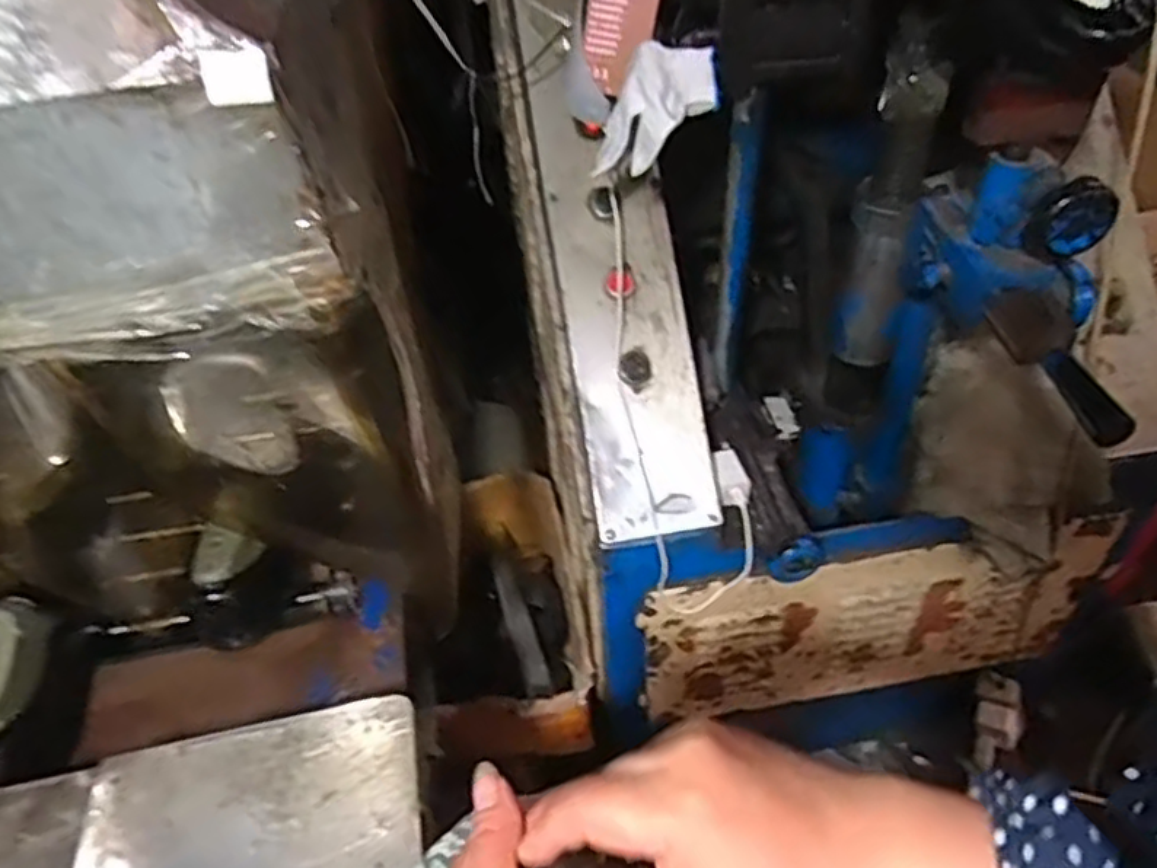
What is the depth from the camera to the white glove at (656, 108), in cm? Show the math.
Opposite edges: (688, 47), (635, 177)
Real size across the line of sight ≈ 11.9 cm
Size in pixels = √((688 - 635)² + (177 - 47)²) = 140 px
Focal length ≈ 860 px
Distance = focal length · real size / size in pixels = 860 · 11.9 / 140 = 73.1 cm
